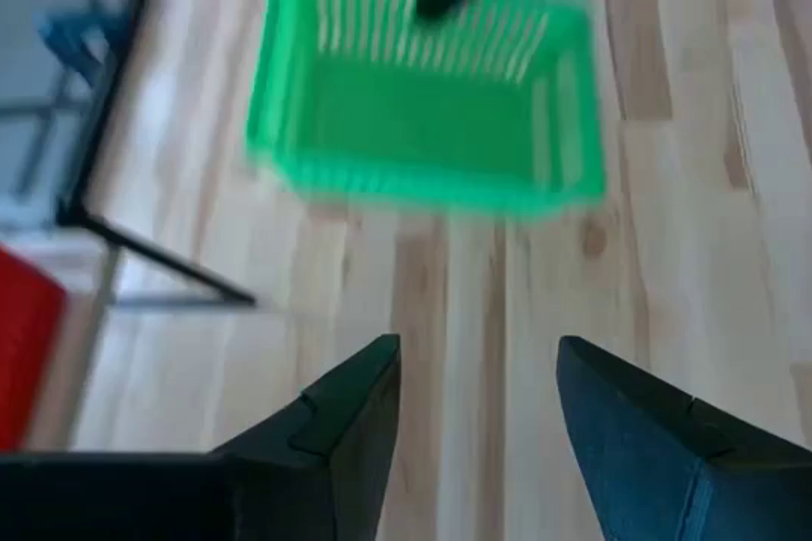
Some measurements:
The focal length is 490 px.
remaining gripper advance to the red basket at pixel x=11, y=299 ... 10.7 cm
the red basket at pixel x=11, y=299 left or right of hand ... Left
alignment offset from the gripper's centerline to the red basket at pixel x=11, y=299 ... 21.0 cm to the left; 3.1 cm down
